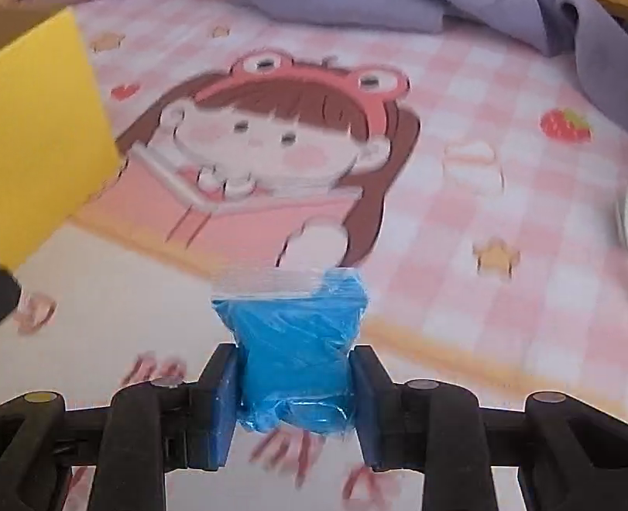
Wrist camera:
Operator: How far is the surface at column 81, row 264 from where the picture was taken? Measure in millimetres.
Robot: 315 mm
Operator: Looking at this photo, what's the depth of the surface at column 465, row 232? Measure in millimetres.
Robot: 314 mm
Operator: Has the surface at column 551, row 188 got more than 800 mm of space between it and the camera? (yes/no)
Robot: no
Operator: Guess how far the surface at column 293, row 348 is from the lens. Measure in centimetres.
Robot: 14.0 cm
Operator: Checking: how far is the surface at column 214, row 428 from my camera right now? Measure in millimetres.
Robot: 98 mm
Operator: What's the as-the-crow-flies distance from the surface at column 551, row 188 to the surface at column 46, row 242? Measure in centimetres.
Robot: 31.1 cm
